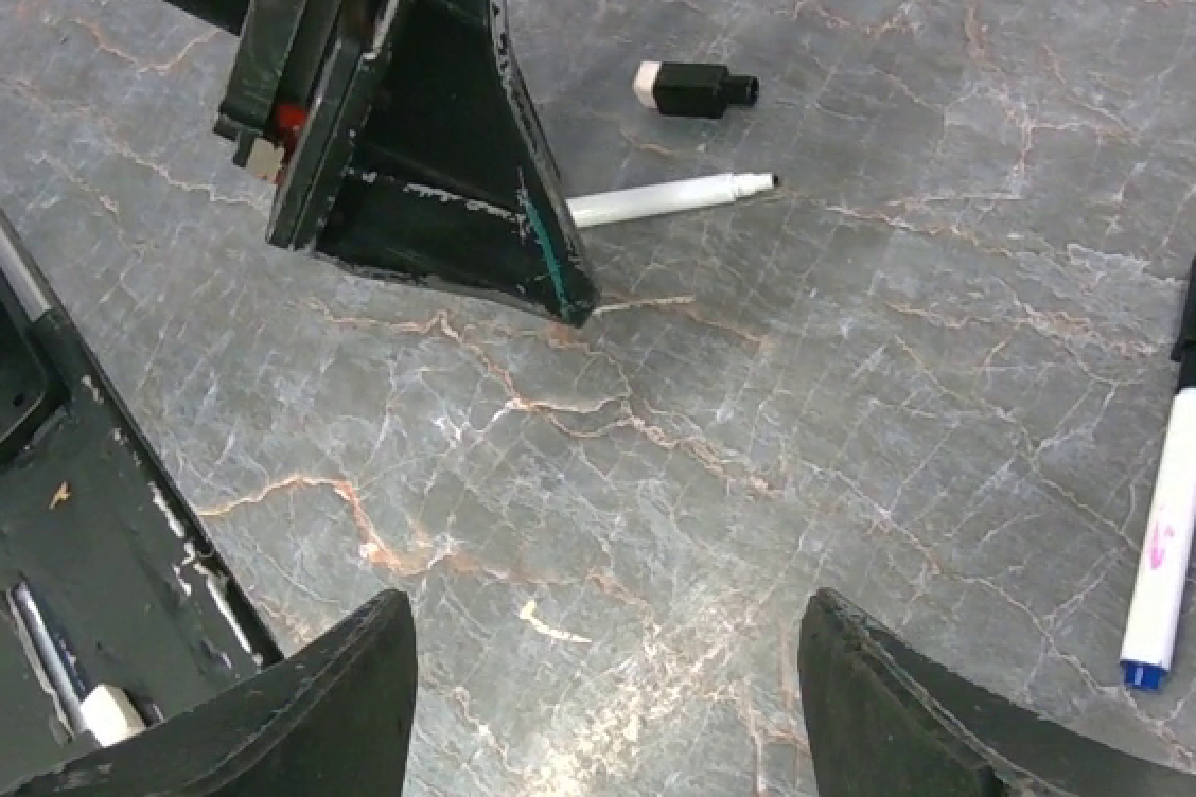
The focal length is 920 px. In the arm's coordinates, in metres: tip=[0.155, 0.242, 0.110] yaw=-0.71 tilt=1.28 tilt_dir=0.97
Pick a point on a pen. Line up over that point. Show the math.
Pen: pixel (671, 198)
Going straight down, the gripper lands at: (742, 699)
Gap right in the image ≈ -0.015 m
Gap up in the image ≈ 0.160 m
Image right, in the arm's axes = (cos(yaw), sin(yaw)) = (cos(-0.71), sin(-0.71)) = (0.758, -0.652)
Image up, in the arm's axes = (-sin(yaw), cos(yaw)) = (0.652, 0.758)
Move = gap right × image right + gap up × image up = -0.015 × (0.758, -0.652) + 0.160 × (0.652, 0.758) = (0.093, 0.131) m
New position = tip + move = (0.155, 0.242) + (0.093, 0.131) = (0.248, 0.373) m
Length of the move = √(0.093² + 0.131²) = 0.161 m
Already lined up (within 0.02 m)? 0.161 ≥ 0.02, so no
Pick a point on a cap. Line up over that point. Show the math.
Cap: pixel (694, 87)
Going straight down, the gripper lands at: (742, 699)
Gap right in the image ≈ -0.003 m
Gap up in the image ≈ 0.192 m
Image right, in the arm's axes = (cos(yaw), sin(yaw)) = (cos(-0.71), sin(-0.71)) = (0.758, -0.652)
Image up, in the arm's axes = (-sin(yaw), cos(yaw)) = (0.652, 0.758)
Move = gap right × image right + gap up × image up = -0.003 × (0.758, -0.652) + 0.192 × (0.652, 0.758) = (0.123, 0.147) m
New position = tip + move = (0.155, 0.242) + (0.123, 0.147) = (0.278, 0.389) m
Length of the move = √(0.123² + 0.147²) = 0.192 m
Already lined up (within 0.02 m)? 0.192 ≥ 0.02, so no
